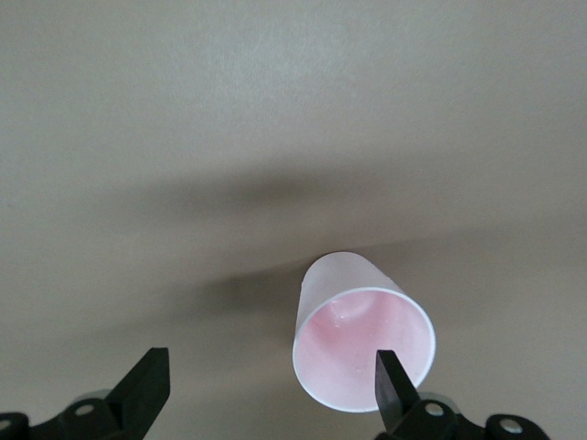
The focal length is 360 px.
Which object has the greater depth, the point at (305, 47) or the point at (375, 300)?
Answer:
The point at (375, 300).
Which one is deeper in the image, the point at (559, 302) or the point at (214, 137)?
Answer:
The point at (559, 302).
quick check: the point at (2, 247) or the point at (359, 281) closer to cam?
Answer:
The point at (359, 281).
Compute the depth of the point at (304, 381) in camera coordinates.
Answer:
0.196 m.
